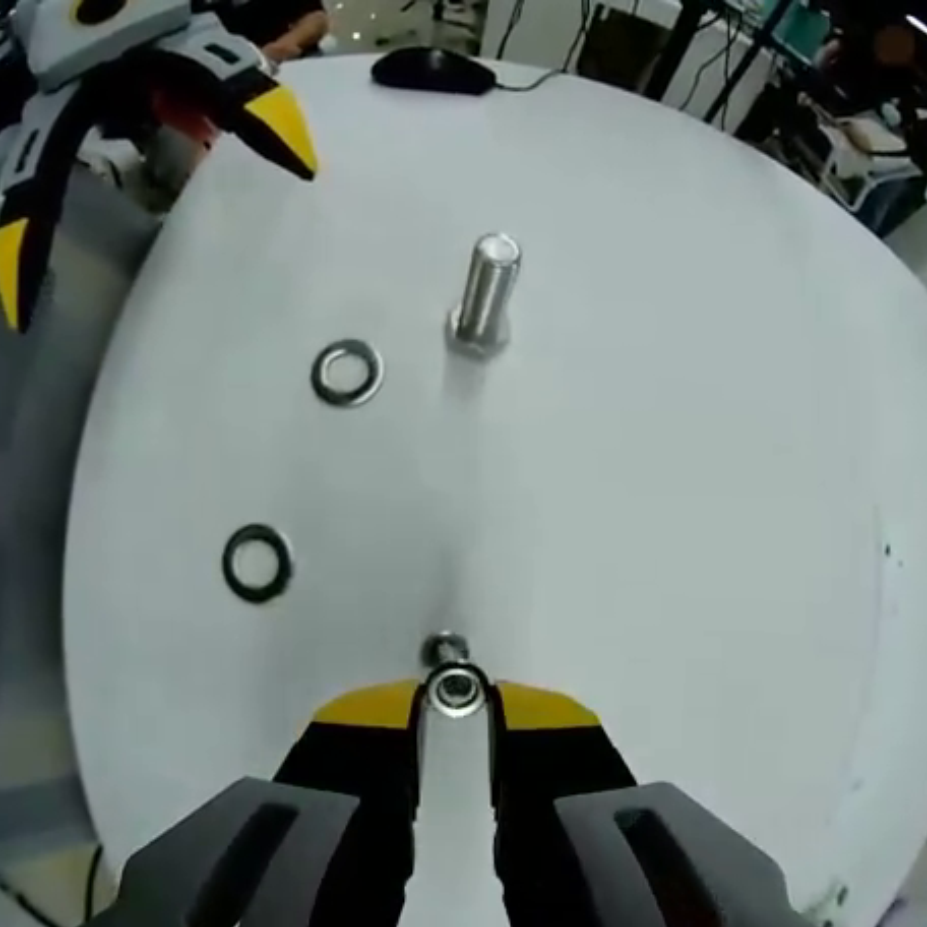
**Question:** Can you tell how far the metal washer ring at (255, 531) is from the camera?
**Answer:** about 18.2 centimeters

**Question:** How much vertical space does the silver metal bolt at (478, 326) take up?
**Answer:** about 6.6 centimeters

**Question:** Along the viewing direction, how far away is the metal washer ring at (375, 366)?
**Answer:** about 19.8 centimeters

